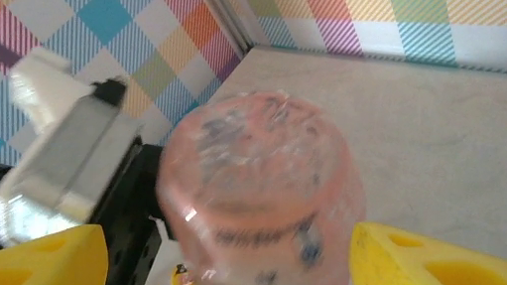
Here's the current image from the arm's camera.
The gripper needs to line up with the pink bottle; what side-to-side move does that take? right 10 mm
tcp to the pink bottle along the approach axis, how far 21 mm
